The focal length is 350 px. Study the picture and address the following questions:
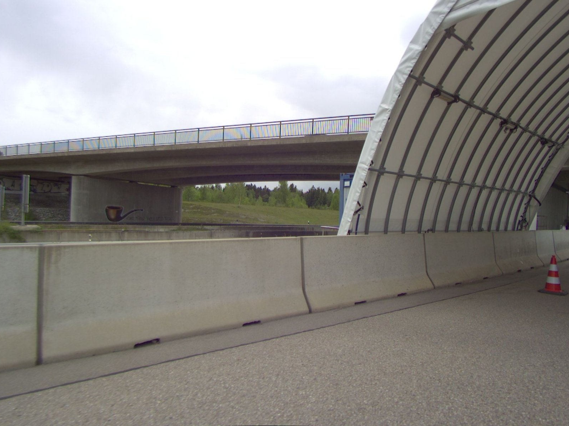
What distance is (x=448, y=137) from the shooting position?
335 inches

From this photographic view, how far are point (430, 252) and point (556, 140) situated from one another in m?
7.98

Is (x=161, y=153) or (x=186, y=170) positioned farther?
(x=186, y=170)

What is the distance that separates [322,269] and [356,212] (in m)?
1.95

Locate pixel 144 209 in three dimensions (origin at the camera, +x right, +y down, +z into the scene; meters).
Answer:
(-17.36, -0.43, 42.88)

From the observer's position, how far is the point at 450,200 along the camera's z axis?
9738mm

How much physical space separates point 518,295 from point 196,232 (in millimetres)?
22620

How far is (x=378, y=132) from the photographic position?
6.52 meters

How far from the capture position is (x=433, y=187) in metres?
9.01

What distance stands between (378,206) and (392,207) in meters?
0.54

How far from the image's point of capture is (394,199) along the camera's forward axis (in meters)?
8.12

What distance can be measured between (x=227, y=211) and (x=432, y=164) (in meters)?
57.1

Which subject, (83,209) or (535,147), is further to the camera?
(83,209)

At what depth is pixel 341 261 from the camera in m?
6.14

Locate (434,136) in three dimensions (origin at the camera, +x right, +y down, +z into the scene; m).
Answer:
(3.34, -1.65, 7.99)

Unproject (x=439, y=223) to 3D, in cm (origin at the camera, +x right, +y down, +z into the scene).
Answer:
(421, 27, 971)

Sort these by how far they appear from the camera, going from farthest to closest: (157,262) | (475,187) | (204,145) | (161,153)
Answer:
(161,153), (204,145), (475,187), (157,262)

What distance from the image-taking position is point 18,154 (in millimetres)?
40544

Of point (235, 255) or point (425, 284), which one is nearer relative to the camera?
point (235, 255)

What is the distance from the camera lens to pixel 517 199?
1276cm

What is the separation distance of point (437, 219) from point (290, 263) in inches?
222

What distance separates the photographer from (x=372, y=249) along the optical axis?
6.68 metres

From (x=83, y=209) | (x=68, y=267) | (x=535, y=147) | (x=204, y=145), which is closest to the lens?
(x=68, y=267)
